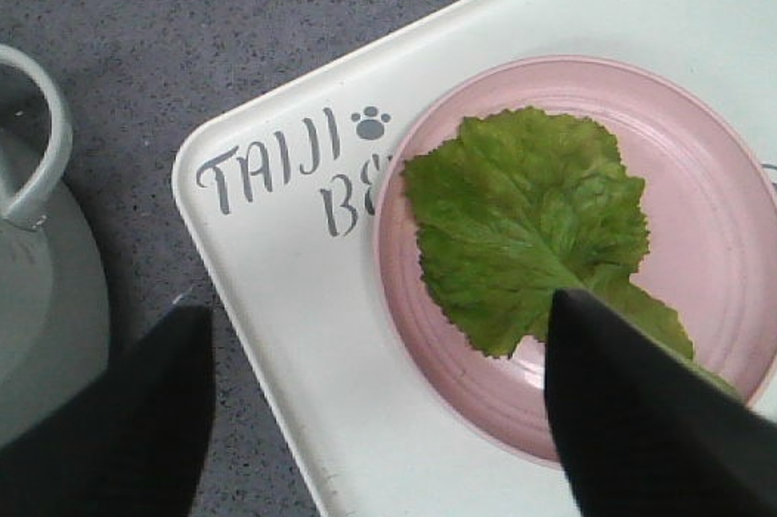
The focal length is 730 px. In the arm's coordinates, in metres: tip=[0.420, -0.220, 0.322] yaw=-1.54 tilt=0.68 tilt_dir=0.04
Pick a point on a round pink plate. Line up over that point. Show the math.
Round pink plate: at (720, 263)
Spot straight below the gripper: (367, 372)
Gap right in the image ~ 0.179 m
Gap up in the image ~ 0.055 m
Image right, in the arm's axes = (cos(yaw), sin(yaw)) = (cos(-1.54), sin(-1.54)) = (0.031, -1.000)
Image up, in the arm's axes = (-sin(yaw), cos(yaw)) = (1.000, 0.031)
Move = gap right * image right + gap up * image up = 0.179 * (0.031, -1.000) + 0.055 * (1.000, 0.031) = (0.061, -0.177) m
New position = tip + move = (0.420, -0.220) + (0.061, -0.177) = (0.481, -0.397) m
Length of the move = sqrt(0.061**2 + (-0.177)**2) = 0.187 m
Lined up before moving (within 0.02 m)? 0.187 >= 0.02, so no
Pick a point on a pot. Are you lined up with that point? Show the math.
Pot: at (14, 293)
Spot straight below the gripper: (367, 372)
Gap right in the image ~ -0.123 m
Gap up in the image ~ 0.024 m
Image right, in the arm's axes = (cos(yaw), sin(yaw)) = (cos(-1.54), sin(-1.54)) = (0.031, -1.000)
Image up, in the arm's axes = (-sin(yaw), cos(yaw)) = (1.000, 0.031)
Move = gap right * image right + gap up * image up = -0.123 * (0.031, -1.000) + 0.024 * (1.000, 0.031) = (0.020, 0.124) m
New position = tip + move = (0.420, -0.220) + (0.020, 0.124) = (0.440, -0.096) m
Length of the move = sqrt(0.020**2 + 0.124**2) = 0.126 m
Lined up (within 0.02 m)? 0.126 >= 0.02, so no
